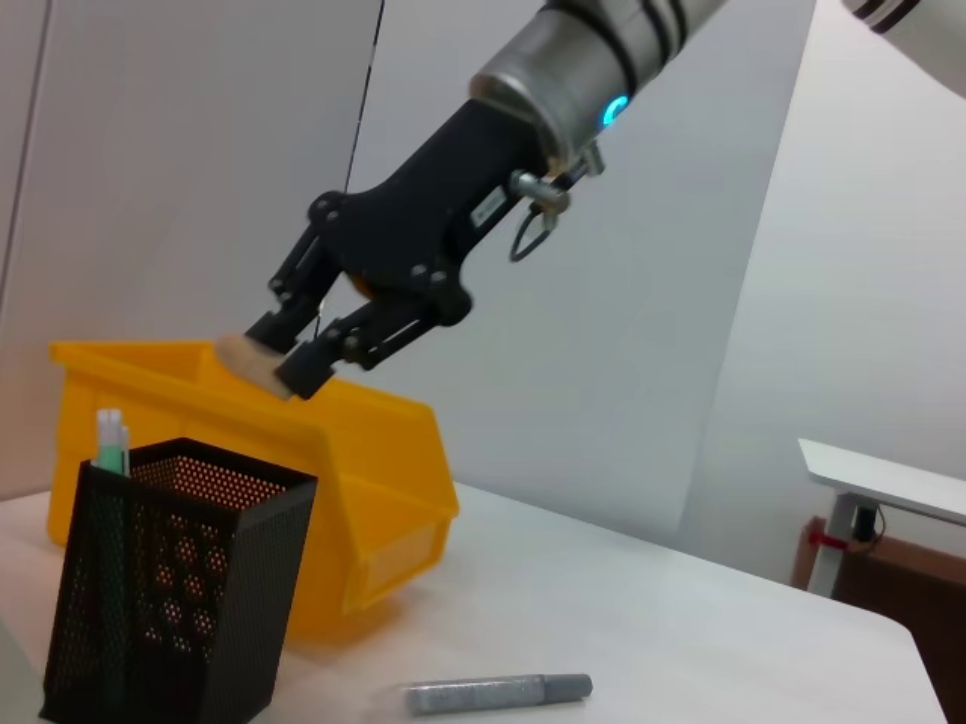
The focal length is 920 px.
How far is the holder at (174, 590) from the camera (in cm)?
39.2
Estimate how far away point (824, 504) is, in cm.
273.1
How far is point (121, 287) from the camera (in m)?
0.666
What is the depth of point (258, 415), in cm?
47.9
